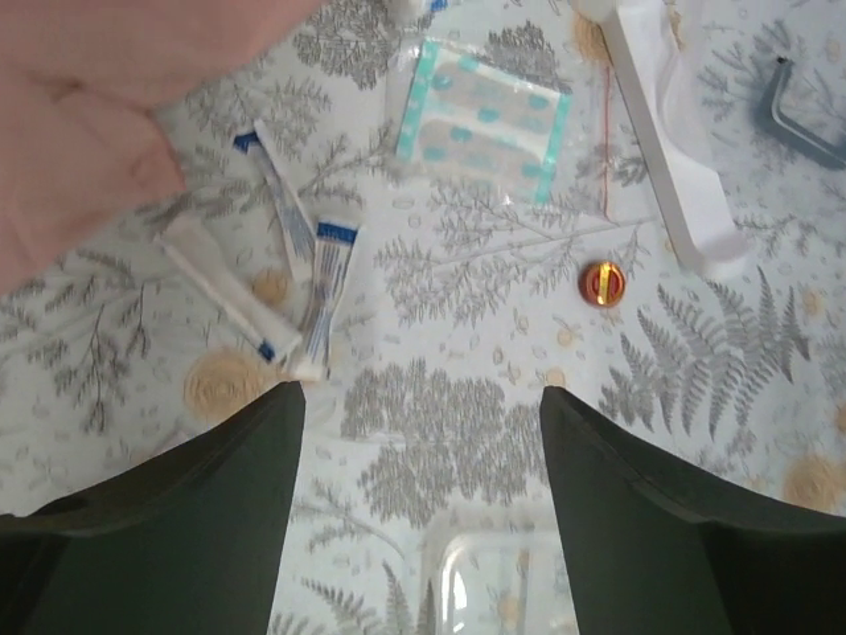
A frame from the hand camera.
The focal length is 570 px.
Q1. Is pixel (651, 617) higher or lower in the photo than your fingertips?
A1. lower

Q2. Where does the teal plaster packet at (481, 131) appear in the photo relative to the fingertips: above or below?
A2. above

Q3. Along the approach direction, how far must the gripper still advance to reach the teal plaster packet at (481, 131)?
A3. ~19.9cm

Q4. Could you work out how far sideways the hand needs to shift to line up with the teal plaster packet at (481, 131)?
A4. right: 2.9cm

